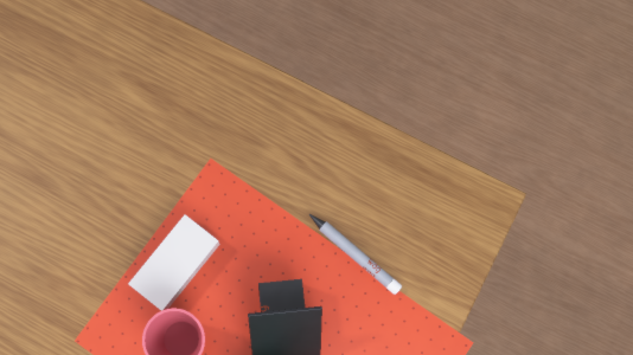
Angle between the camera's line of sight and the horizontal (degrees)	76°
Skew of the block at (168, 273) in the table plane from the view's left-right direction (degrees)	53°
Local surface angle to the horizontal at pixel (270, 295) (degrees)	0°
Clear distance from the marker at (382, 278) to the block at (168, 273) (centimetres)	11.9 cm
